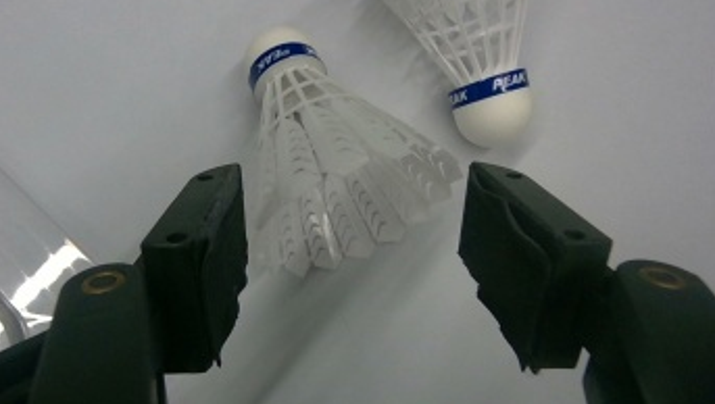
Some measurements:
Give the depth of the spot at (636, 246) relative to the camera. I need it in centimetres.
It's roughly 17.1 cm from the lens.
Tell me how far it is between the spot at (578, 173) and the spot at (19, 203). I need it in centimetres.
It's about 20.3 cm.
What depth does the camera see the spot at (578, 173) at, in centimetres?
17.5 cm, roughly.
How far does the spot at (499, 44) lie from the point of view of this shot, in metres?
Maybe 0.147 m.
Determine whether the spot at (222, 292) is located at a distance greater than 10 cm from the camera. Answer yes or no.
no
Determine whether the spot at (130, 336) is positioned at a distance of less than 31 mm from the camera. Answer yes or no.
no
